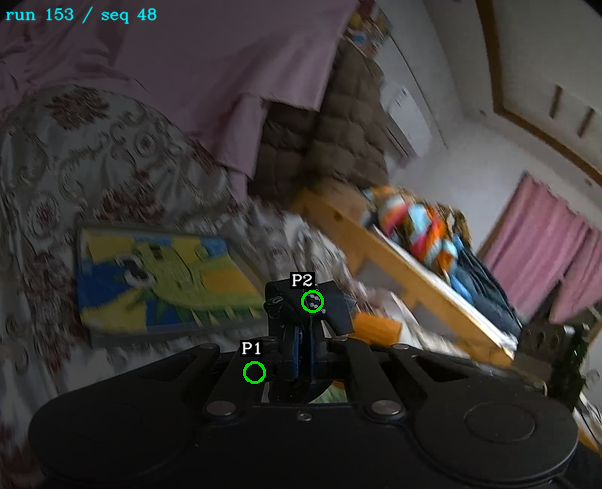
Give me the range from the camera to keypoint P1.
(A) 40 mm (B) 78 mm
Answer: (B)
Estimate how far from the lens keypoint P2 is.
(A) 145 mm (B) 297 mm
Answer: (A)
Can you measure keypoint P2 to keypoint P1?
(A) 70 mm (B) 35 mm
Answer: (A)
